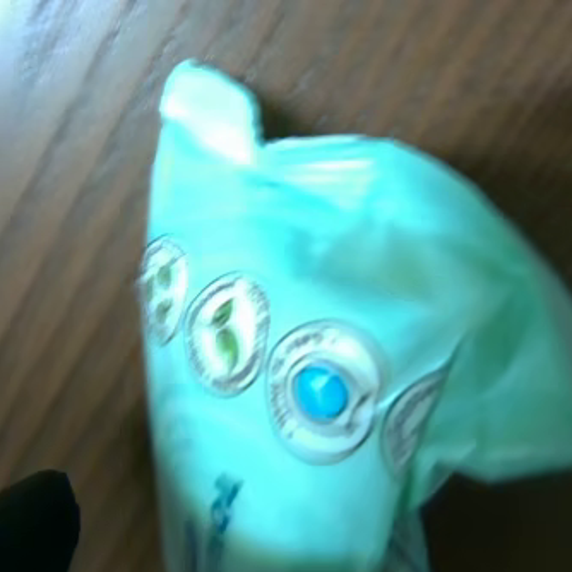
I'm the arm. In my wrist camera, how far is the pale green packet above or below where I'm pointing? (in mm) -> up by 42
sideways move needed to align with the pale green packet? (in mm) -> right by 4
